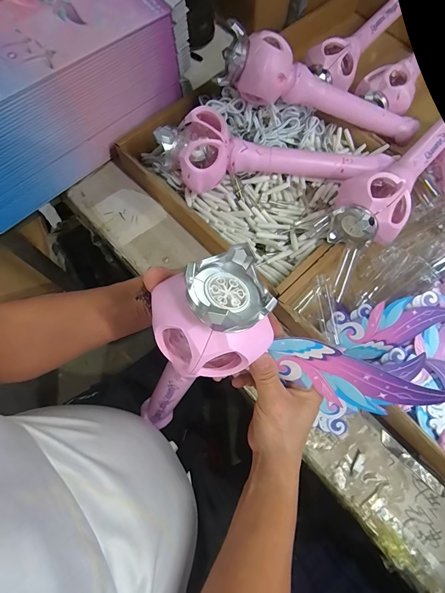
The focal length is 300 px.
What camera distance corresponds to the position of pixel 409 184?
432 mm

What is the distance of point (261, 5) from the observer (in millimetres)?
589

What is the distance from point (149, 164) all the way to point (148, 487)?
492 millimetres

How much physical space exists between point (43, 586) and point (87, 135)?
547 millimetres

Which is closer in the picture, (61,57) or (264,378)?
(264,378)

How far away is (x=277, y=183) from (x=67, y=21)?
370 millimetres

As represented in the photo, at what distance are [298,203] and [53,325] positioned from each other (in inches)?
15.70

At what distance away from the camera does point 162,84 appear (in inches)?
21.06

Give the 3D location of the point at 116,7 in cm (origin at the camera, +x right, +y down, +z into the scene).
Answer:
(-15.3, -41.6, 43.7)

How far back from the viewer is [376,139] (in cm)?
54.0

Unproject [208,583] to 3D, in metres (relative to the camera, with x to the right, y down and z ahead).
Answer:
(-0.013, 0.263, 0.279)

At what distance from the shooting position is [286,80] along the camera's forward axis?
17.68 inches

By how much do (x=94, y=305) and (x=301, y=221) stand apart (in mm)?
335

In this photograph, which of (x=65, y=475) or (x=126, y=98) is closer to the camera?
(x=65, y=475)

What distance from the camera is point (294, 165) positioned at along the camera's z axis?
48.5 cm

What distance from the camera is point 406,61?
563mm

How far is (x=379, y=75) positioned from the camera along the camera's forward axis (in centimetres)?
54.8

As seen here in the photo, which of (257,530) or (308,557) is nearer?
(257,530)

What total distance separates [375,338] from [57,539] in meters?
0.400

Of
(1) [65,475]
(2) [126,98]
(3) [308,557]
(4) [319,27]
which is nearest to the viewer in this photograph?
(1) [65,475]

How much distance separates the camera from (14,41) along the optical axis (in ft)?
1.314

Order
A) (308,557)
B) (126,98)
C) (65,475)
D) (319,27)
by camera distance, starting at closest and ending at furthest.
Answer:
(65,475)
(126,98)
(319,27)
(308,557)

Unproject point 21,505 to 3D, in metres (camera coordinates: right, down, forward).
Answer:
(-0.123, 0.128, 0.186)
